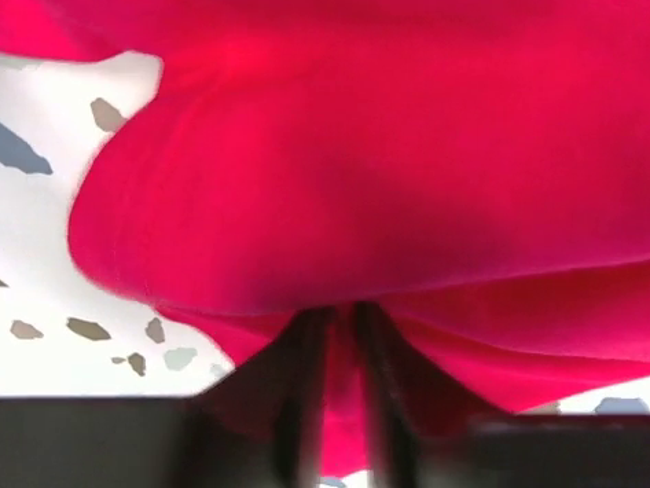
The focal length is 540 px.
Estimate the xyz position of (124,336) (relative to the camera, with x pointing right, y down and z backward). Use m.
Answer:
(-0.063, 0.029, -0.172)

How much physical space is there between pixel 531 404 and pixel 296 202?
3.91 inches

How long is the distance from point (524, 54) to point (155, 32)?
0.073 m

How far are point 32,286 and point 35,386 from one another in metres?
0.048

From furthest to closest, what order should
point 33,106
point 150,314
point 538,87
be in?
point 150,314, point 33,106, point 538,87

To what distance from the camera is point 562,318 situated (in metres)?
0.122

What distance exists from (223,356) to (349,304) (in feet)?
0.193

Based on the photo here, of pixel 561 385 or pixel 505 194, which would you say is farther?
pixel 561 385

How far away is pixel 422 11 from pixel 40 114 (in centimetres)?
9.5

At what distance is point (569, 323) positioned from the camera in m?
0.122

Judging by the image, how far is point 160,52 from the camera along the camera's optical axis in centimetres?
11.5

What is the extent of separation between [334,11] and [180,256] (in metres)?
0.056

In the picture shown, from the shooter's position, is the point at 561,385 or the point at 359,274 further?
the point at 561,385

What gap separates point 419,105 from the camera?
10.4 cm

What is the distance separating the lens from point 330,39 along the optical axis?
106 mm

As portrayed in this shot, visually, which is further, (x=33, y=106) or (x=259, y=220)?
(x=33, y=106)

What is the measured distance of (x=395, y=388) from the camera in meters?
0.089

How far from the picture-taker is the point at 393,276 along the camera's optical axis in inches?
4.30

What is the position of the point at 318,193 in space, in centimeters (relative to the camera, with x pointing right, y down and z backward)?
(-0.1, -1.0, -10.5)

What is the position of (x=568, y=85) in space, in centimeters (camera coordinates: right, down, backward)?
(4.6, -3.0, -10.0)

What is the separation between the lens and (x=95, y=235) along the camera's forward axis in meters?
0.109

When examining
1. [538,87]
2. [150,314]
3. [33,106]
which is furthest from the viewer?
[150,314]

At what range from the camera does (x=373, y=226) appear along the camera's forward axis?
106 millimetres
